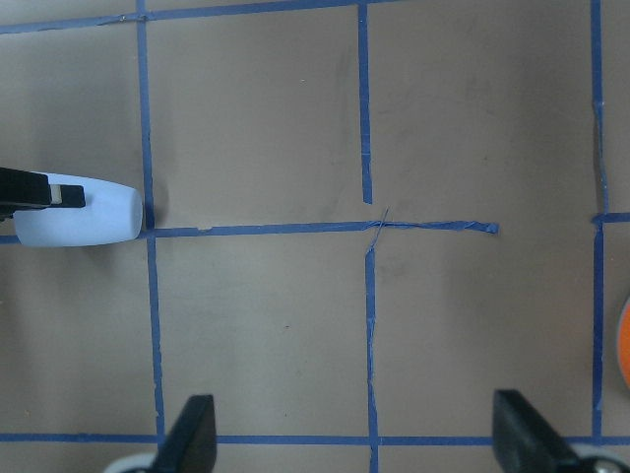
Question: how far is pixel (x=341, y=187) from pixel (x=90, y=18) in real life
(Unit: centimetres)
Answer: 33.8 centimeters

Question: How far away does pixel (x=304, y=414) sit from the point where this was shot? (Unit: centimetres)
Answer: 51.4 centimeters

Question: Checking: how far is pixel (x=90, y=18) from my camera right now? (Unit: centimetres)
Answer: 50.8 centimeters

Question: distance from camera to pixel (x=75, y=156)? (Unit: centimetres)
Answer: 51.9 centimeters

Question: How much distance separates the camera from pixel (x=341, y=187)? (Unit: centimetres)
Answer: 49.6 centimeters

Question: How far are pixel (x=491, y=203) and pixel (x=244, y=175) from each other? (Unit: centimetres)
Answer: 26.7 centimeters

